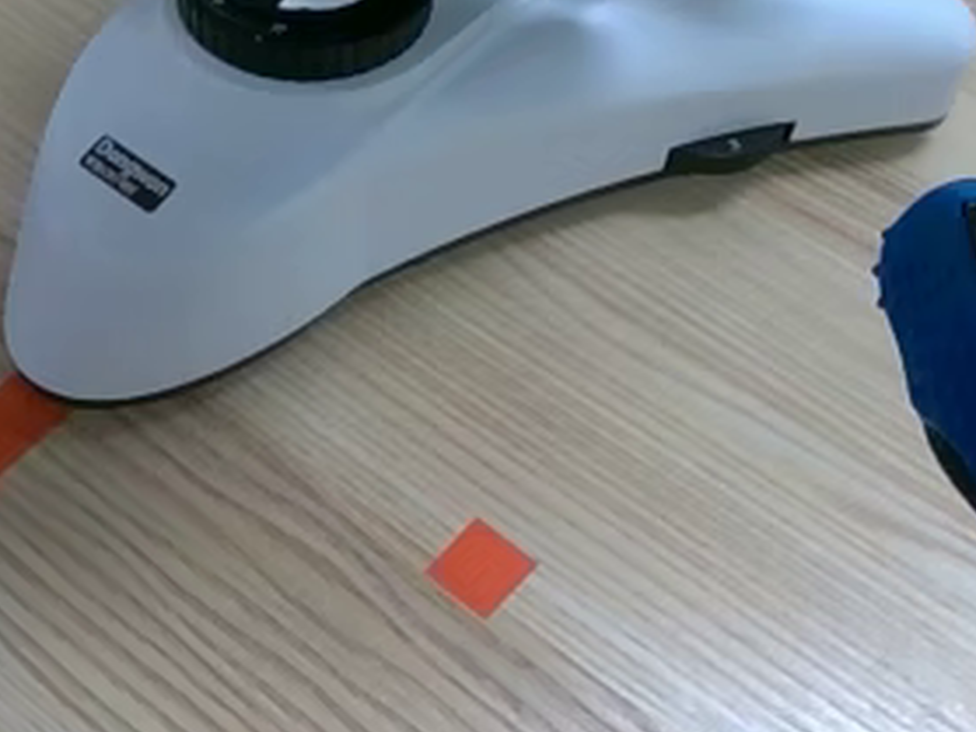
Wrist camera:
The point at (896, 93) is 2.4 cm above the tabletop.
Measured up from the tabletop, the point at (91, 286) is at 4.2 cm.
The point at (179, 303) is 4.0 cm above the tabletop.
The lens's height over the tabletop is 30.5 cm.
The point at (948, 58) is 3.3 cm above the tabletop.
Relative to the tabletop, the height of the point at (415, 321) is 0.0 cm.
